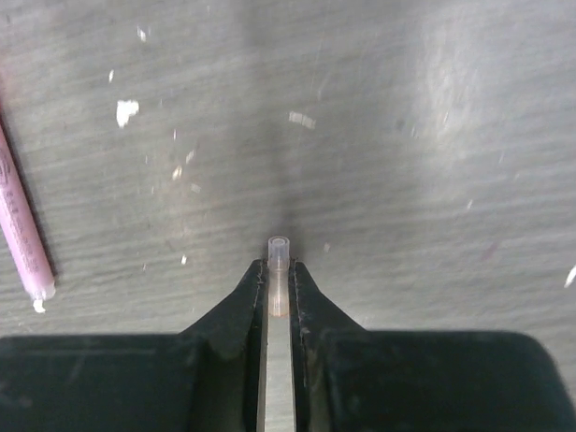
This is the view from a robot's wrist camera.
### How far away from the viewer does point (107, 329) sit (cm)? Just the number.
17.4

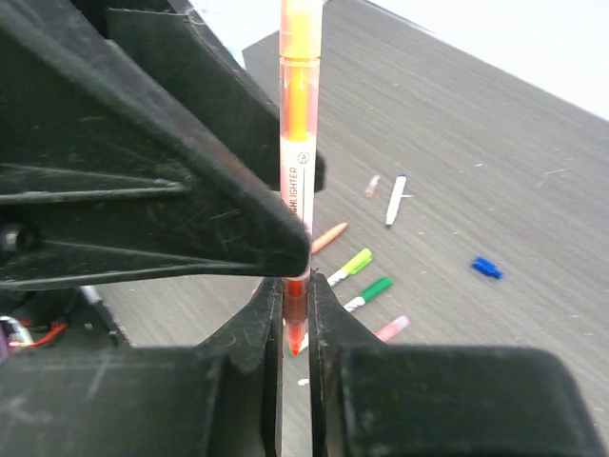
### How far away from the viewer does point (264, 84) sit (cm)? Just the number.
64.0

